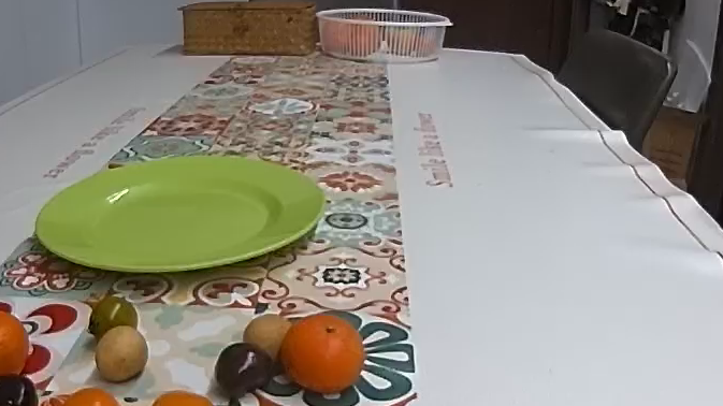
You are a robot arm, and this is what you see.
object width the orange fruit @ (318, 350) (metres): 0.040
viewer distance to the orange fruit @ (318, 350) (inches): 12.2
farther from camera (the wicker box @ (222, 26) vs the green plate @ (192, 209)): wicker box
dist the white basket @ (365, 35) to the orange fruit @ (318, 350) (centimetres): 96.7
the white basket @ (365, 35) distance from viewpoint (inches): 45.5
